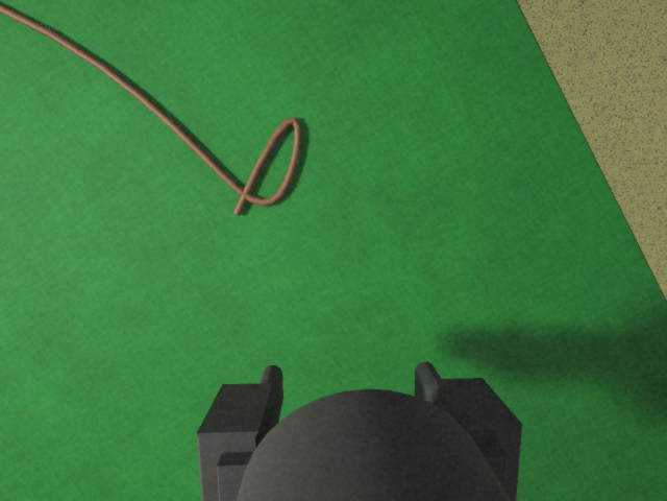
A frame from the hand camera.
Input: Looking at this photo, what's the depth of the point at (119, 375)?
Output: about 25.3 cm
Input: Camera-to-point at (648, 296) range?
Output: about 23.8 cm
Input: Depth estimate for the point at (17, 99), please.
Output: about 22.5 cm
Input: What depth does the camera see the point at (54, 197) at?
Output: about 23.4 cm
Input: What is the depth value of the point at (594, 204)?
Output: about 22.9 cm
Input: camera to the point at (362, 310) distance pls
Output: about 24.3 cm
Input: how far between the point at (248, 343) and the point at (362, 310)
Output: about 8.3 cm
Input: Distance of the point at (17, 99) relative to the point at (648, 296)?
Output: about 43.1 cm
